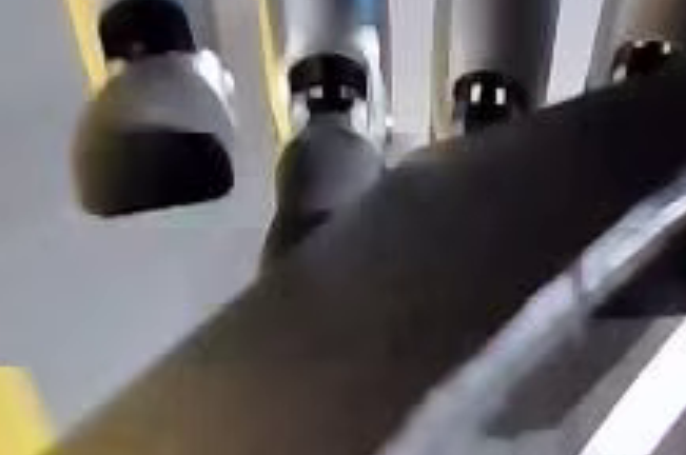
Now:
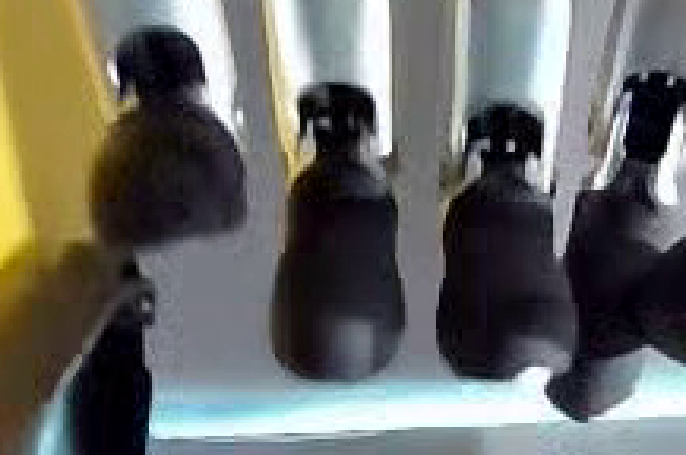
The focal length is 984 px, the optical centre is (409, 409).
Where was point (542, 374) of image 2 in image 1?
moved
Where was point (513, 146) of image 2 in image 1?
on the gripper
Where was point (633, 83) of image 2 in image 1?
on the gripper
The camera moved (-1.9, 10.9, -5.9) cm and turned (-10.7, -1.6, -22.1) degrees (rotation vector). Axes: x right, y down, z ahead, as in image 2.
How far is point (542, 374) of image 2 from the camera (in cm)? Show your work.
Same point in image 1: it moved, so can't triangulate
Depth by eye: about 11.3 cm
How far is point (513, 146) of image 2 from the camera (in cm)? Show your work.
Same point in image 1: it moves with the camera, so can't triangulate
Depth by eye: about 14.5 cm
